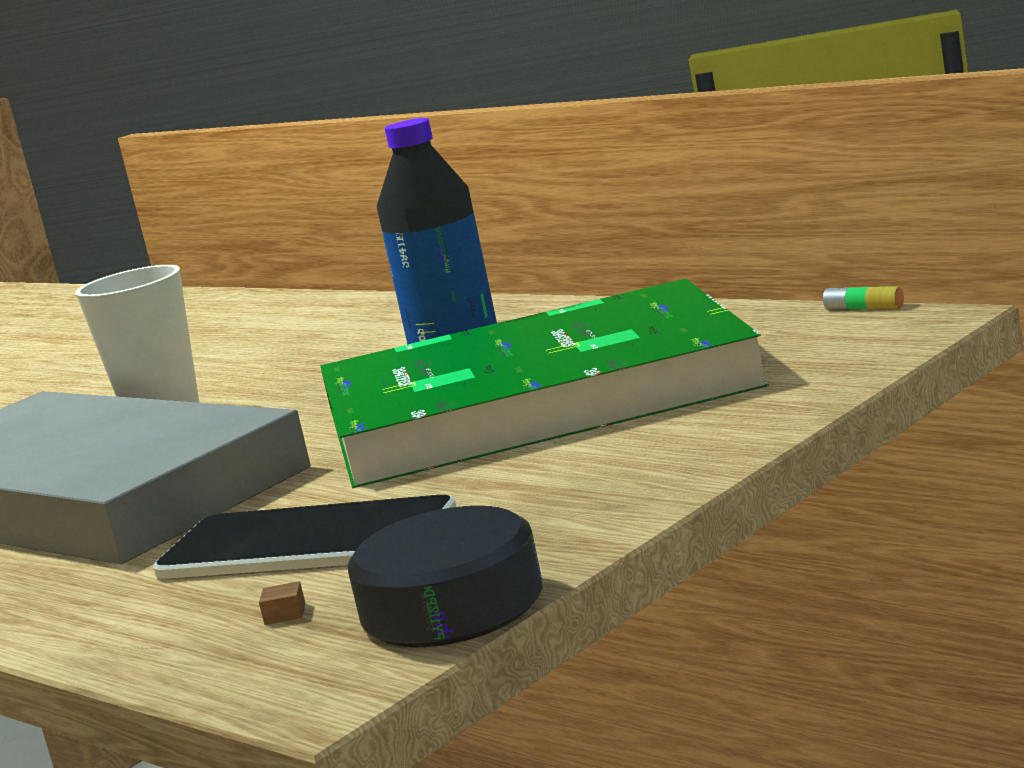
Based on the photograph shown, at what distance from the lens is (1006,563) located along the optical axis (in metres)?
1.45

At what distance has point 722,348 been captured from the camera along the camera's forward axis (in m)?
1.05

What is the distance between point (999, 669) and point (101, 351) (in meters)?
0.76

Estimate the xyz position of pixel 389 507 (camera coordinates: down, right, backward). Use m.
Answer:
(0.065, -0.064, -0.969)

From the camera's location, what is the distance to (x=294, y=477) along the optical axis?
1.08 m

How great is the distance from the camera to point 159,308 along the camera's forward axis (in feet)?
3.93

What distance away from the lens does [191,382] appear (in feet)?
4.03

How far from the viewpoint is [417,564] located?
80.8cm

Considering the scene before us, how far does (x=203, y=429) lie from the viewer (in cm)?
107.9

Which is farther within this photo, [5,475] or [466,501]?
[5,475]

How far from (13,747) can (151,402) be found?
2003 millimetres

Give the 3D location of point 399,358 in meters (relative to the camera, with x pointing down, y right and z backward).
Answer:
(-0.016, -0.071, -1.165)

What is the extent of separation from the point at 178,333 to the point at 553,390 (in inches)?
11.73

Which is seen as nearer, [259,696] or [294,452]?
[259,696]

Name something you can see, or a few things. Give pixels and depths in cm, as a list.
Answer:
- can (445, 576): 79.4 cm
- cup (142, 333): 119.6 cm

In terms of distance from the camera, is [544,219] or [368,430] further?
[544,219]

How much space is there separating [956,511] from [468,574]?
763 mm

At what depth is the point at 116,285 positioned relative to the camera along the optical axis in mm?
1246
